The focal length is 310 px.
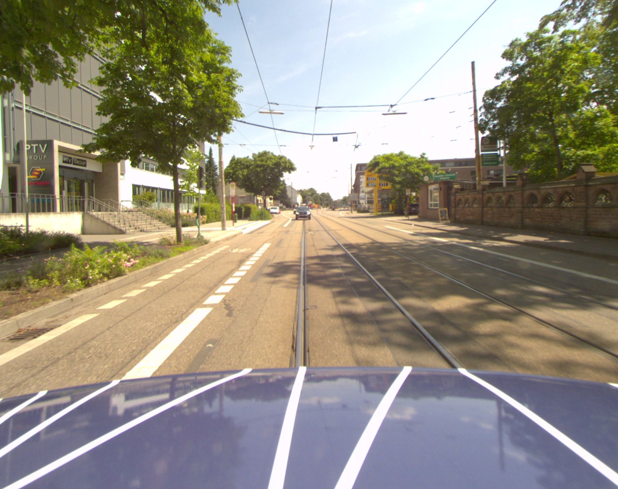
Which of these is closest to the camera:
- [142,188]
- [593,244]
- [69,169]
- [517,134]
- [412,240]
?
[593,244]

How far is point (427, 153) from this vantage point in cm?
4191

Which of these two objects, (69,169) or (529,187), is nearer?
(529,187)

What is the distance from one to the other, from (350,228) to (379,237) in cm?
592

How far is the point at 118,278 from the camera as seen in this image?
22.9 feet

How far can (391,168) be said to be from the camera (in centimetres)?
4223

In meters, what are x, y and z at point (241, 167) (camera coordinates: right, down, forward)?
(-9.20, -10.49, 41.32)

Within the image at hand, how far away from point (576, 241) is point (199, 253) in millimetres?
14322

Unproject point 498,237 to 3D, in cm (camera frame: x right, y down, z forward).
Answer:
(864, -37, 1443)

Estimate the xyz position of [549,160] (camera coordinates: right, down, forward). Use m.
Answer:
(12.93, -4.56, 16.54)

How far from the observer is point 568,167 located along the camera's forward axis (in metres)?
15.9

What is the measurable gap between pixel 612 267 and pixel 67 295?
12.7m

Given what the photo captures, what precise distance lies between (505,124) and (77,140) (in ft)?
90.2

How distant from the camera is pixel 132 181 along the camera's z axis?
2981cm

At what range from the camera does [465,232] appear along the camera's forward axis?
55.9 ft

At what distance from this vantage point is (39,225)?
14.7 metres

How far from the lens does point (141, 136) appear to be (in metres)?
10.4

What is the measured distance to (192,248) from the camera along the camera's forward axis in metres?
12.3

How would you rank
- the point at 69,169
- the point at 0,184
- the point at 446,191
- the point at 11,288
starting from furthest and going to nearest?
1. the point at 446,191
2. the point at 69,169
3. the point at 0,184
4. the point at 11,288

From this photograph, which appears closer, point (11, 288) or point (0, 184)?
point (11, 288)

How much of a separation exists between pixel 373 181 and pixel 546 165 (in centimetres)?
3633

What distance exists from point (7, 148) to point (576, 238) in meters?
28.6

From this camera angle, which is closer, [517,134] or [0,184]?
[517,134]
